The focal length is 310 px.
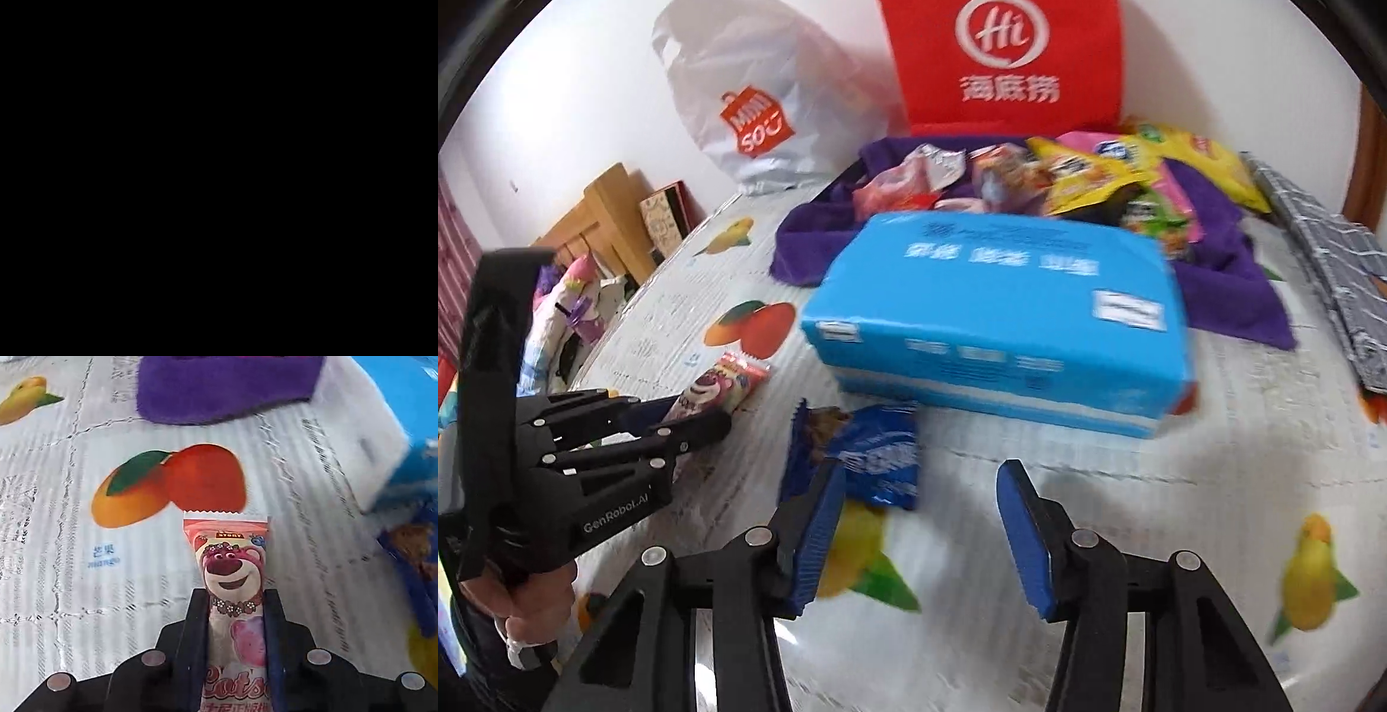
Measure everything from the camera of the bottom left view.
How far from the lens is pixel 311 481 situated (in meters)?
0.16

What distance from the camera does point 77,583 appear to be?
13.4cm

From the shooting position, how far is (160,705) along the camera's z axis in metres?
0.07

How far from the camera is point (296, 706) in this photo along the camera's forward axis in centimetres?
6.7

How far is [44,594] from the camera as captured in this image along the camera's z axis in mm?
131

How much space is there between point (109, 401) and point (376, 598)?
0.678 feet

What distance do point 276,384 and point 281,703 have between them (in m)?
0.16

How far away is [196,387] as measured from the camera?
0.16 m

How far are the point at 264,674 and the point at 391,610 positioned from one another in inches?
2.80

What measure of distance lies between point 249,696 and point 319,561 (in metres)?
0.07

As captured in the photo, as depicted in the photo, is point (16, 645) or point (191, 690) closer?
point (191, 690)

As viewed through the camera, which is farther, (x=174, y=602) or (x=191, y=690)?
(x=174, y=602)

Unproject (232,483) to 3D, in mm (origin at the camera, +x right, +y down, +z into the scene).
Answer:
(7, -26, 158)

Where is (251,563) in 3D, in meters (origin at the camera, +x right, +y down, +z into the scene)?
(0.012, 0.011, 0.117)

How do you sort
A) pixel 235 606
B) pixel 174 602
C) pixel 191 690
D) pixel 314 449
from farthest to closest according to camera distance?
pixel 314 449, pixel 174 602, pixel 235 606, pixel 191 690

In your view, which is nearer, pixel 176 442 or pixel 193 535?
pixel 193 535

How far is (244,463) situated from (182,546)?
0.06 meters

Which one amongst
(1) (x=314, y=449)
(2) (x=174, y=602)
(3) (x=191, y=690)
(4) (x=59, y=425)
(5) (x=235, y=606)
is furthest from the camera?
(4) (x=59, y=425)

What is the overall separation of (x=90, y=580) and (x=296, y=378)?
6.23 inches

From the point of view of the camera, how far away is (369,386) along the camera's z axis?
0.12 meters

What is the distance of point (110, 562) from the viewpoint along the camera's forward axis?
13.9 cm

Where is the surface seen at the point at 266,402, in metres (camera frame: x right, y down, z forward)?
(0.028, -0.080, 0.176)

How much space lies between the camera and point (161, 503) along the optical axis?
0.15 m
